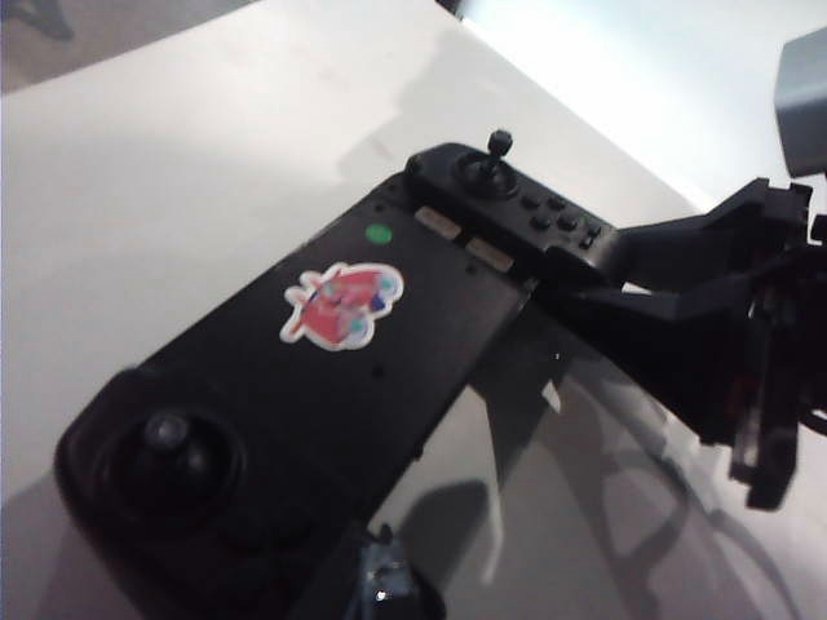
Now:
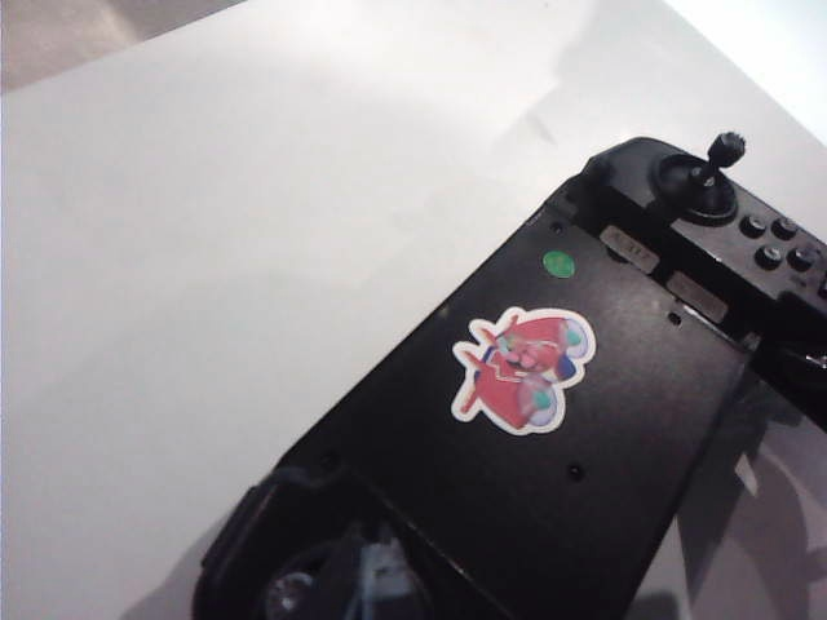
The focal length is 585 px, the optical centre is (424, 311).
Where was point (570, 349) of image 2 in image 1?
[382, 292]
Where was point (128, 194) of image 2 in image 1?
[19, 196]
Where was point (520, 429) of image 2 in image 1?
[335, 347]
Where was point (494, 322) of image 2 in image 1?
[321, 274]
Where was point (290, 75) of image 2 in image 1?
[162, 108]
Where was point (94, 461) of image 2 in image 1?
out of view
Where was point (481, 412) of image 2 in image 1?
[304, 337]
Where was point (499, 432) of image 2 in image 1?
[318, 349]
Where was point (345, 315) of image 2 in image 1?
[205, 284]
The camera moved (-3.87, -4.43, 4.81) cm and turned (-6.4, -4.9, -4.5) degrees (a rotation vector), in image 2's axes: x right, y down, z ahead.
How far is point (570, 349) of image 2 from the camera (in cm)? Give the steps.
In image 1: (382, 292)
Lens distortion: small
Corrected for the turn = (382, 292) rotated by (6.4, 4.9, 4.5) degrees = (436, 225)
Shift in x = 436 − 570 = -134 px
Pixels from centre = 436 − 424 = 12 px
Depth = (focal length × move right − pixels from centre × move ahead) ÷ shift = (585 × (-3.87) − 12 × 4.81) ÷ (-134) = (-2263.95 − 57.72) ÷ (-134) = -2321.67 ÷ (-134) = 17.3 cm
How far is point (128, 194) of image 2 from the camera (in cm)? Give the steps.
In image 1: (19, 196)
Lens distortion: small
Corrected for the turn = (19, 196) rotated by (6.4, 4.9, 4.5) degrees = (90, 105)
Shift in y = 105 − 194 = -89 px
Pixels from centre = 105 − 311 = -206 px
Depth = (focal length × move down − pixels from centre × move ahead) ÷ shift = (585 × (-4.43) − (-206) × 4.81) ÷ (-89) = (-2591.55 − (-990.86)) ÷ (-89) = -1600.69 ÷ (-89) = 18.0 cm
